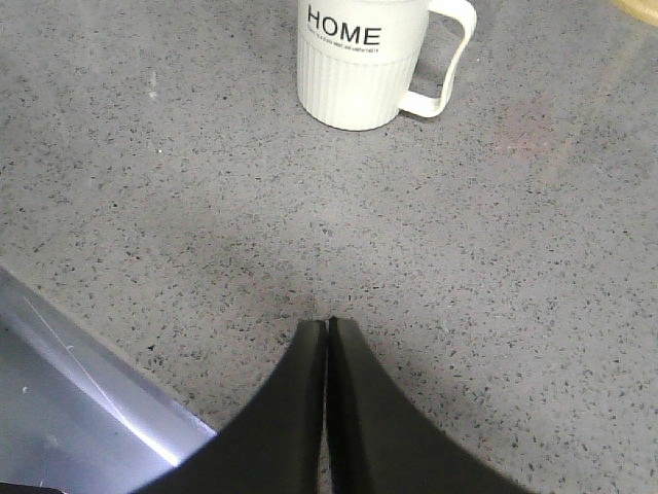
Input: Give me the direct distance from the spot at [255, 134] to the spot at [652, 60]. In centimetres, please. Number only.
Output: 34.0
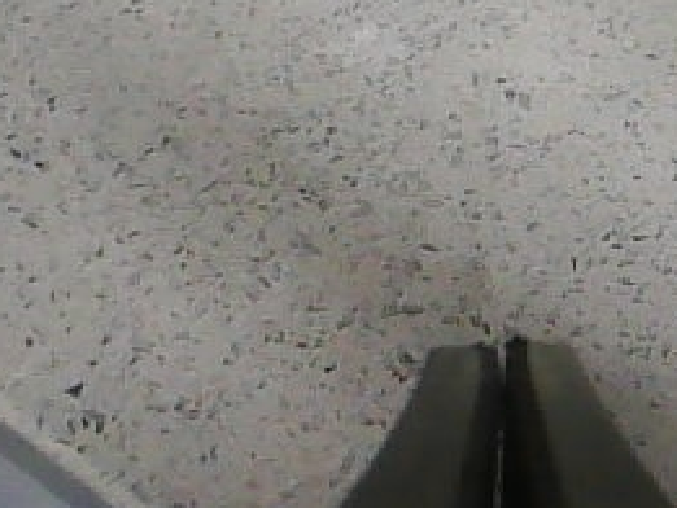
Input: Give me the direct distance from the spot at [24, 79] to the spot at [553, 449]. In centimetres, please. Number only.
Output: 21.8
